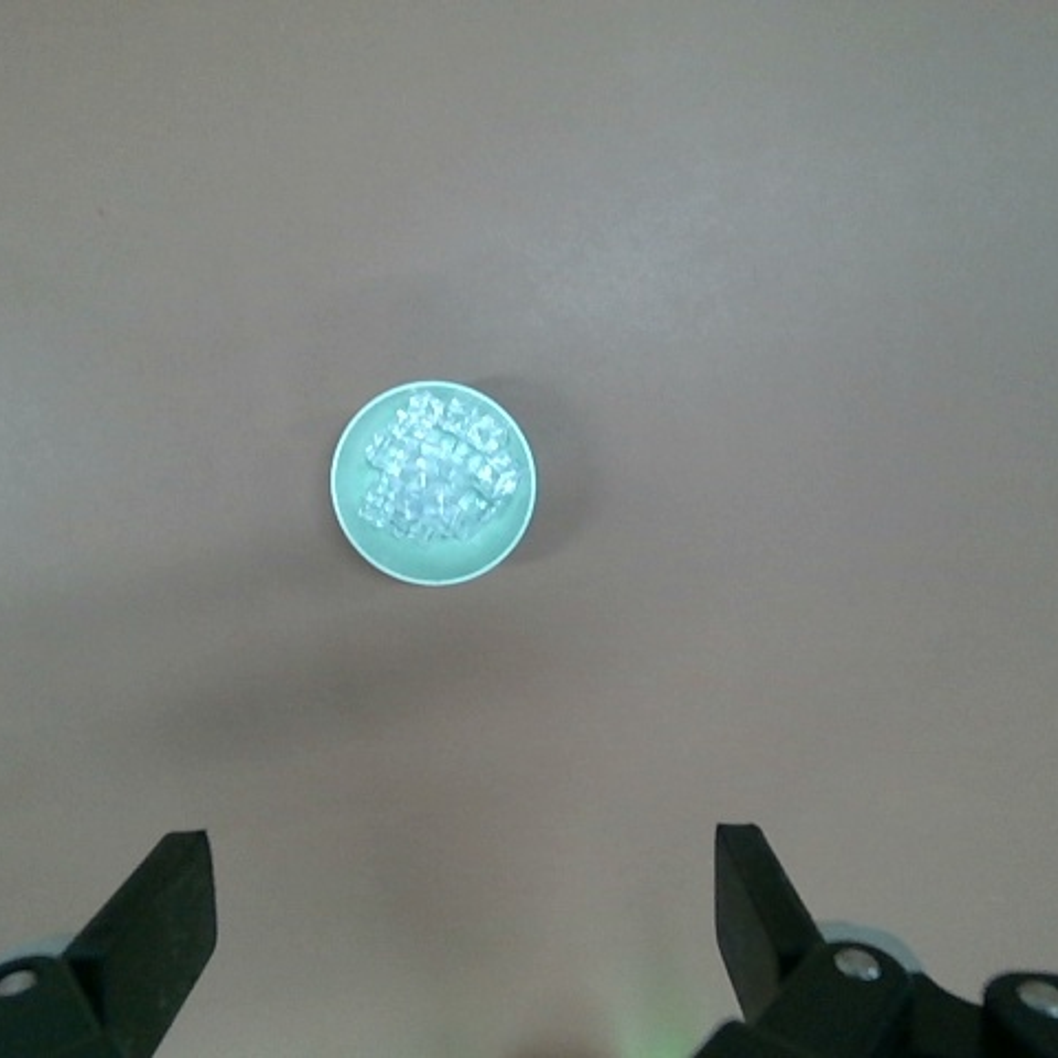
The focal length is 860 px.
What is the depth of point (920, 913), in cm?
67.1
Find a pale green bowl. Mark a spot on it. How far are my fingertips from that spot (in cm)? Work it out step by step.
Where the fingertips would meet: pixel (464, 843), depth ≈ 16.4 cm
Pale green bowl: pixel (435, 563), depth ≈ 58.7 cm
Forward = object depth − fingertip depth = 58.7 − 16.4 = 42.3 cm
Right of the fingertips ≈ -4.8 cm
Down from the fingertips ≈ -3.9 cm
Distance = √(forward² + right² + down²) = √(42.3² + (-4.8)² + (-3.9)²) = 42.7 cm
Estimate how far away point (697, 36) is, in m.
0.560
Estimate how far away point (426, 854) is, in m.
0.663
